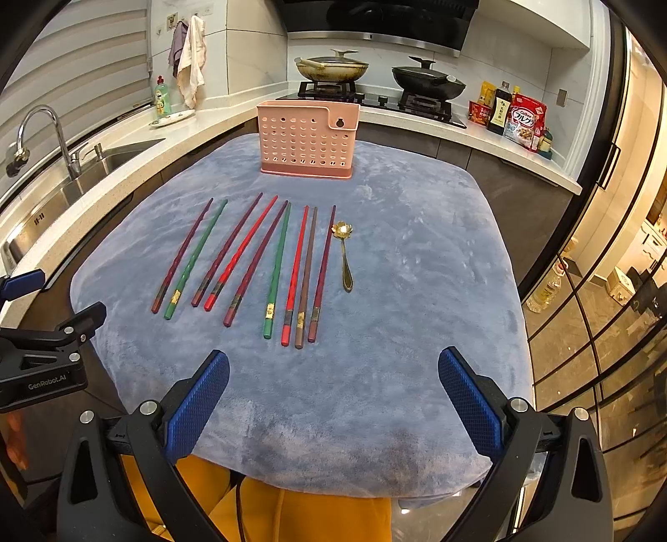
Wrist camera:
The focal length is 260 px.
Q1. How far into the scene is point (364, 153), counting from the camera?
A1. The depth is 0.590 metres.

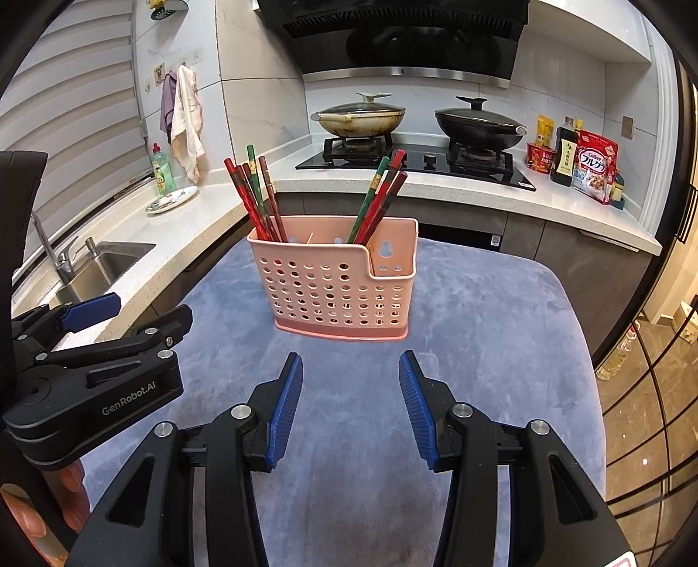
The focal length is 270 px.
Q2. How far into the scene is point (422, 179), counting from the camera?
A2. The depth is 0.660 metres.

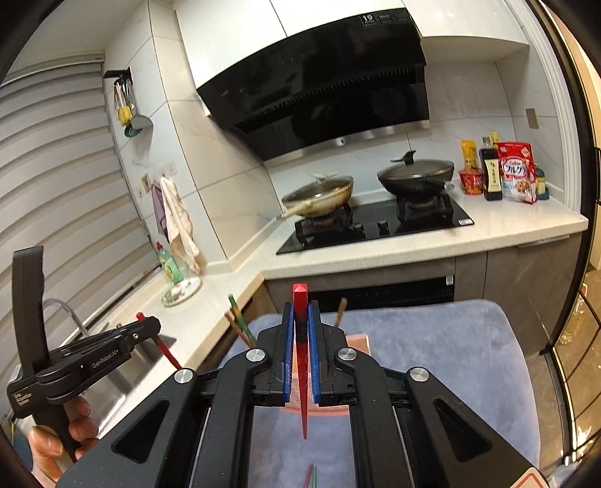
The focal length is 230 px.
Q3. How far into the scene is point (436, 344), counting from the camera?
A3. The depth is 0.395 metres.

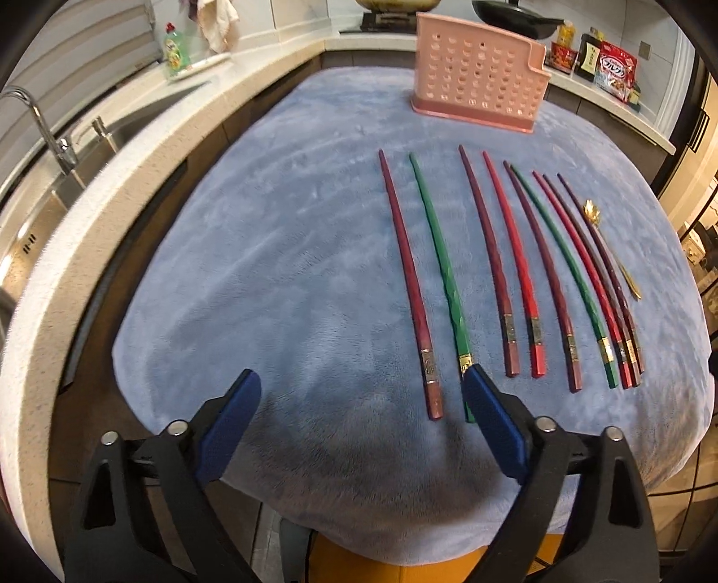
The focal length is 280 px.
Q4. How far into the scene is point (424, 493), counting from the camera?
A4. The depth is 0.114 metres.

